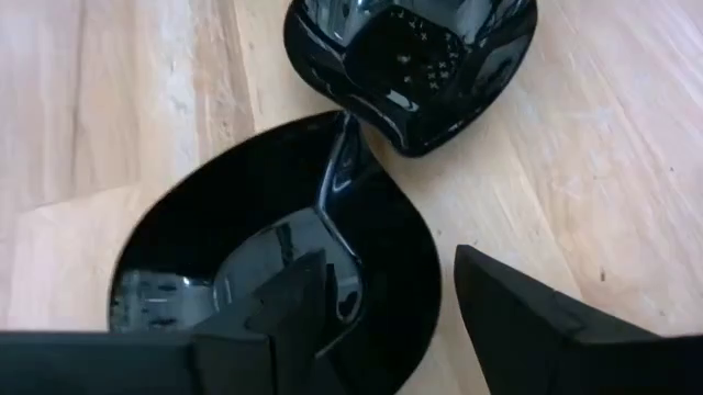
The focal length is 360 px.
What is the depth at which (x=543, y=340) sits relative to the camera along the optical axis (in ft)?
0.206

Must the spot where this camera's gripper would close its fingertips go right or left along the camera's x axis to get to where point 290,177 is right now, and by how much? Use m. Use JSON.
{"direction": "left", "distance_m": 0.031}

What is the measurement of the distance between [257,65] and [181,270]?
92 millimetres

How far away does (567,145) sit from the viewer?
13.0 cm

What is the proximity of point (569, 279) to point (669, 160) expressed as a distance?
60mm

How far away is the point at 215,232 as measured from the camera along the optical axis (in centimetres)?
11.2

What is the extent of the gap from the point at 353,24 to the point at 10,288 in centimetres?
15.1

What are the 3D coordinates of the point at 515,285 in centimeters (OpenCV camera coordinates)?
(3.5, 1.9, 7.6)

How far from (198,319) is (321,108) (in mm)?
89

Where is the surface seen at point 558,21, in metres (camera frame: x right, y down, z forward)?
(0.088, -0.076, 0.150)

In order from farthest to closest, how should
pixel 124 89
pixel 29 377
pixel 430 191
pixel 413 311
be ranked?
pixel 124 89, pixel 430 191, pixel 413 311, pixel 29 377

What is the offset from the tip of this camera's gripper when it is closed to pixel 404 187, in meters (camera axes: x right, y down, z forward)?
(0.008, -0.023, 0.019)

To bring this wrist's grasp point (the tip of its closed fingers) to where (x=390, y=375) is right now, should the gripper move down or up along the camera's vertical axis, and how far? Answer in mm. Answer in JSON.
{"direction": "down", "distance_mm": 29}

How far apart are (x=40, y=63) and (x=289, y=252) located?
156 millimetres

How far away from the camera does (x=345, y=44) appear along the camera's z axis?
0.117 metres

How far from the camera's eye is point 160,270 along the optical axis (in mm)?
106

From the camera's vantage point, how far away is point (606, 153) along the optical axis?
0.418 feet

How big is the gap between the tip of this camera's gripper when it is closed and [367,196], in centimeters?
2.0

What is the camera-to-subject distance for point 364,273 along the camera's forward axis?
10.7cm

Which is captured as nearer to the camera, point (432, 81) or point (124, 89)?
point (432, 81)

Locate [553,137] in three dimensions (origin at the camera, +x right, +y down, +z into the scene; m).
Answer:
(0.075, -0.023, 0.131)

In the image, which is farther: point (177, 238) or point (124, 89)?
point (124, 89)

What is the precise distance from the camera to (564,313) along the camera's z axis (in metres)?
0.064

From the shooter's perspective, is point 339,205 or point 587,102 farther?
point 587,102

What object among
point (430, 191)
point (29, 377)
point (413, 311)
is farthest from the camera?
point (430, 191)

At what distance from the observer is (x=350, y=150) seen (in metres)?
0.113
